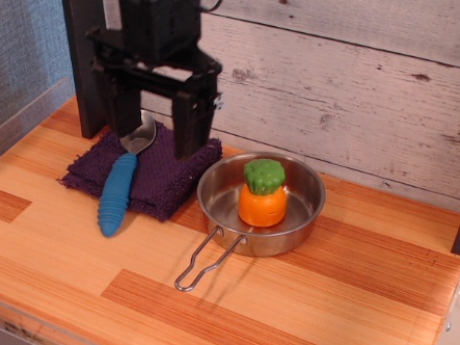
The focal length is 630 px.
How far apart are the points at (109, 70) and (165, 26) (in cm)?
5.7
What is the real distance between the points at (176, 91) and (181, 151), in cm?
3.8
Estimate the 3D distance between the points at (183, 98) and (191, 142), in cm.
3.2
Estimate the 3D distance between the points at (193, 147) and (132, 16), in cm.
9.0
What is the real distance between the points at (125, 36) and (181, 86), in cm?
4.4
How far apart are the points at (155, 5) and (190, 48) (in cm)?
4.0
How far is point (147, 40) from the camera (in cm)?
37.1
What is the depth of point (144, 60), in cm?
38.0
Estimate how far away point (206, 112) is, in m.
0.385
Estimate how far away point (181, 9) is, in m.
0.377
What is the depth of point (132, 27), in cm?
37.3
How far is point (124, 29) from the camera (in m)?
0.377
